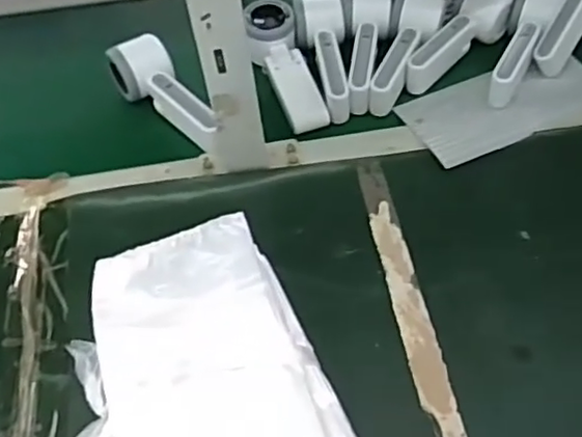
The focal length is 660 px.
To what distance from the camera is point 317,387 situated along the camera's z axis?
19.03 inches

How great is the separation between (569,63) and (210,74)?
40.8cm

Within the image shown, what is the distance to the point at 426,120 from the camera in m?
0.683

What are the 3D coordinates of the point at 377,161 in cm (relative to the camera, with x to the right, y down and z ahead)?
(8.6, -5.6, 64.6)

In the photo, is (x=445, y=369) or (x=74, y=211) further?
(x=74, y=211)

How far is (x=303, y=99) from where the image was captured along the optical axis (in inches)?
27.16

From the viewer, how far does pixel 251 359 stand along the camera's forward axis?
19.39 inches

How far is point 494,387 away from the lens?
19.53 inches

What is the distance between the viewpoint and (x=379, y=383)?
515 mm

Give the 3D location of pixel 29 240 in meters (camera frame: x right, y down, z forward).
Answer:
(-0.232, 0.020, 0.618)

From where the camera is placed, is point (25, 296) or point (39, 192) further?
point (39, 192)

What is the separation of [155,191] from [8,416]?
229mm

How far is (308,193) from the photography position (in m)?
0.622

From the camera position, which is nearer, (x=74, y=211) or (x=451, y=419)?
(x=451, y=419)

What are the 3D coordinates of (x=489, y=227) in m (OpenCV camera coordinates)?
(0.184, 0.009, 0.598)

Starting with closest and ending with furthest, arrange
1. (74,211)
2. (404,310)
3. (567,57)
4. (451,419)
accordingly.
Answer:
(451,419) < (404,310) < (74,211) < (567,57)

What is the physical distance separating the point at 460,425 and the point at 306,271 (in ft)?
0.591

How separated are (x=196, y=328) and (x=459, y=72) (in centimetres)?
43.0

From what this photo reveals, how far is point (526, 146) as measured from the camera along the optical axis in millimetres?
639

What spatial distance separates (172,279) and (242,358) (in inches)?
3.56

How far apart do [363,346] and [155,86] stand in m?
0.346

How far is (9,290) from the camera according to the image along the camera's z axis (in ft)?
1.944

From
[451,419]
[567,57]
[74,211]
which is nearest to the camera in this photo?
[451,419]
